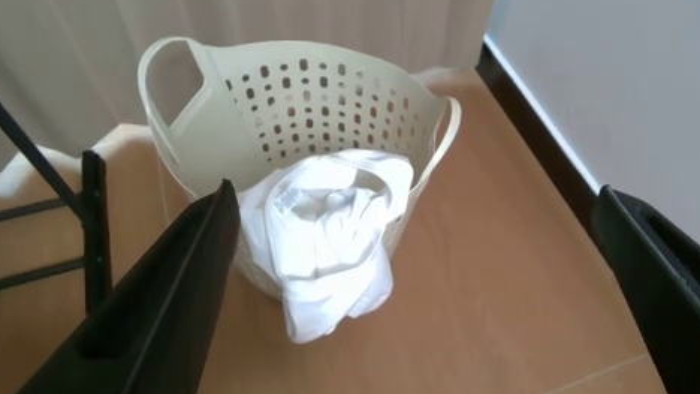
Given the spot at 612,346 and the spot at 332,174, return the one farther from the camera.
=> The spot at 612,346.
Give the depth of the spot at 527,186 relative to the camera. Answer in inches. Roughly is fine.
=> 42 in.
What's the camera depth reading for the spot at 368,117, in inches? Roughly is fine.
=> 37 in.
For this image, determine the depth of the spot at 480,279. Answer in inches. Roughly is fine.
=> 37 in.
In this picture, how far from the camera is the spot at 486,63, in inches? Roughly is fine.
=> 49 in.
